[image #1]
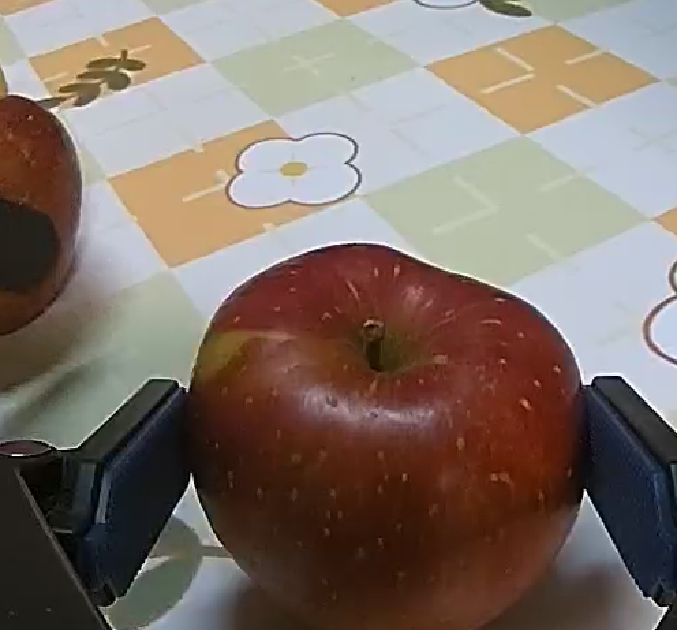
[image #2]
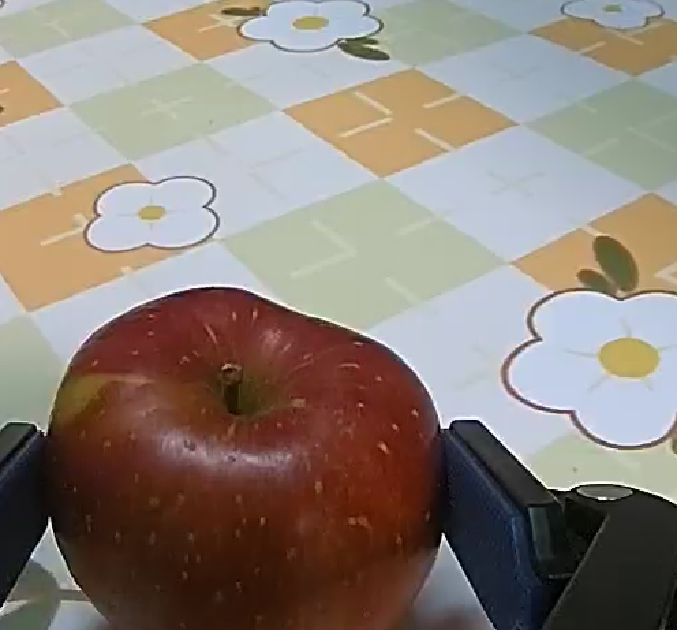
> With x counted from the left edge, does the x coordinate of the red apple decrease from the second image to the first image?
No
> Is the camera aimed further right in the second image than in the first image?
Yes
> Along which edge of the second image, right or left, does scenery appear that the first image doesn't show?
Right
